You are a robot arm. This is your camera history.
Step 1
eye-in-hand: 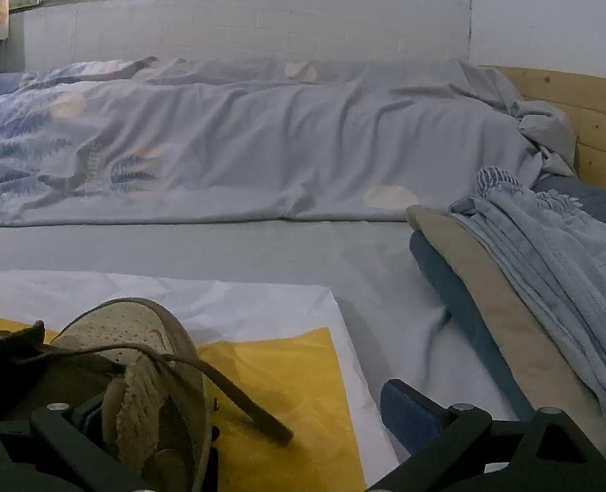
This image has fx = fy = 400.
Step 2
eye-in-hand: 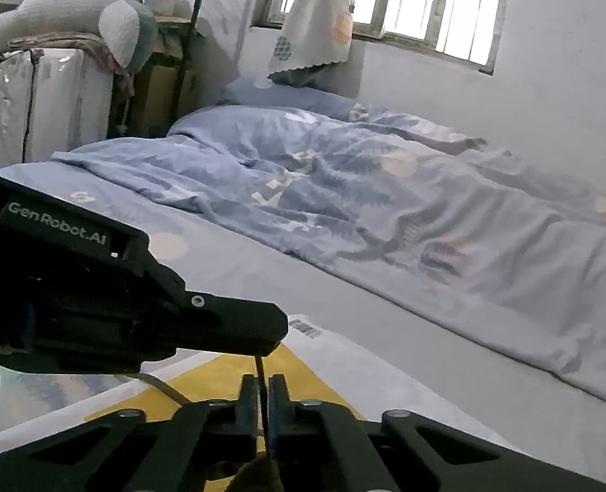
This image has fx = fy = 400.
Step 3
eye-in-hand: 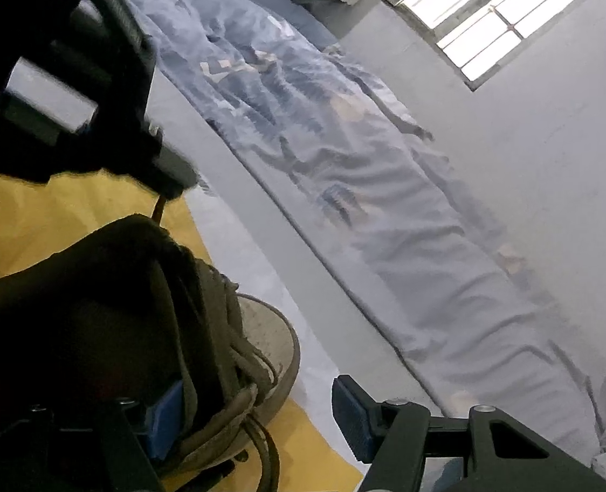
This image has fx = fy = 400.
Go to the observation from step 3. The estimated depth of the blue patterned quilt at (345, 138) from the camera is 0.805 m.
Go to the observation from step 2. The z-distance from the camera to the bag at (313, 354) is 0.373 m.
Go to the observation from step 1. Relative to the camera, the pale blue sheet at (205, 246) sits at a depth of 0.470 m.
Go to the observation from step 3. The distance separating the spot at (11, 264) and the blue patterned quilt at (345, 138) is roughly 0.708 m.
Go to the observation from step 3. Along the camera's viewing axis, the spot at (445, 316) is 0.747 m out.
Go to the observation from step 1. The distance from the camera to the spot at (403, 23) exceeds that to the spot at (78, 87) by 0.503 m.
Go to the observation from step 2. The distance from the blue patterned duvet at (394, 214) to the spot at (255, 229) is 0.281 m.
